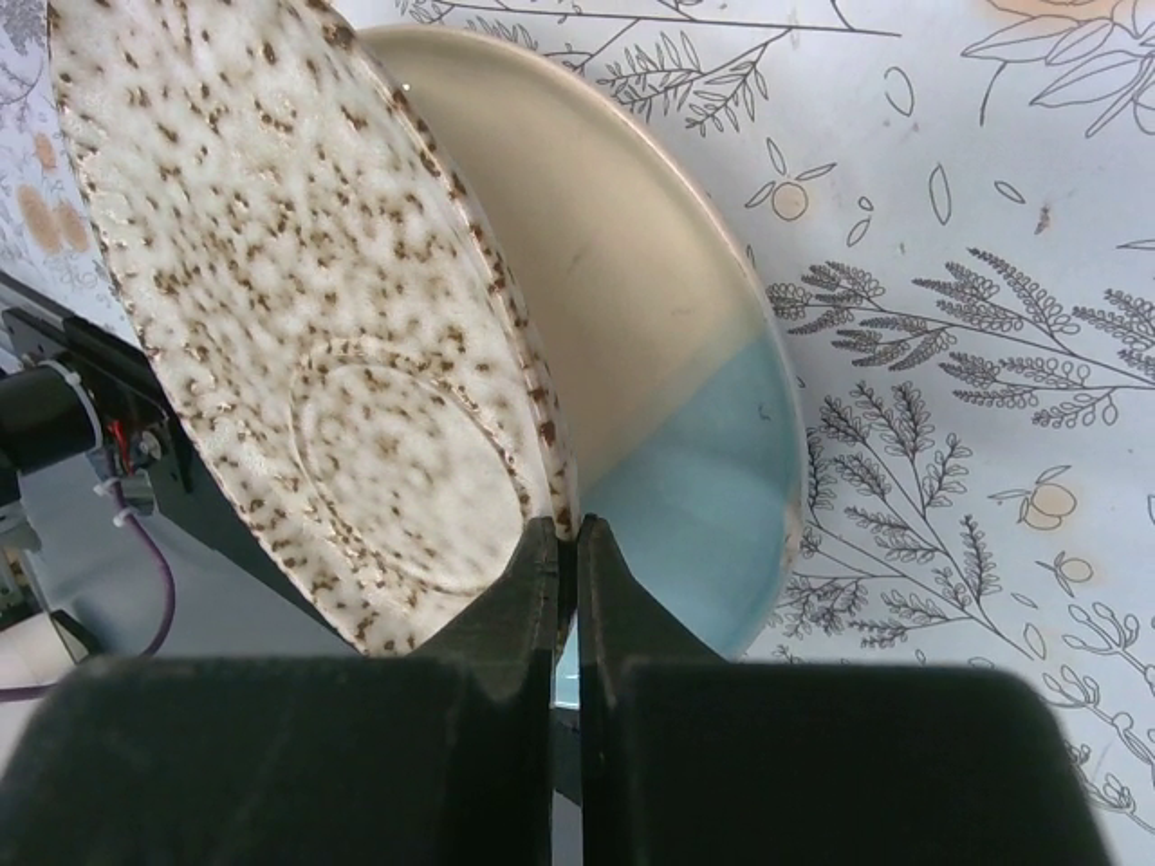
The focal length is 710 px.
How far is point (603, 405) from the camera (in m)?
0.181
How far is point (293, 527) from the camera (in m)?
0.185
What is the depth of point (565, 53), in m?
0.194
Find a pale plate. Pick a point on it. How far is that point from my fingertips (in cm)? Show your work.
Where the fingertips would meet: at (571, 532), depth ~ 14.9 cm
Pale plate: at (643, 296), depth ~ 16.4 cm
Ahead = object depth - fingertip depth = 16.4 - 14.9 = 1.5 cm
Right of the fingertips ~ 1.6 cm
Down from the fingertips ~ -5.3 cm
Straight-line distance = sqrt(ahead**2 + right**2 + down**2) = sqrt(1.5**2 + 1.6**2 + (-5.3)**2) = 5.7 cm
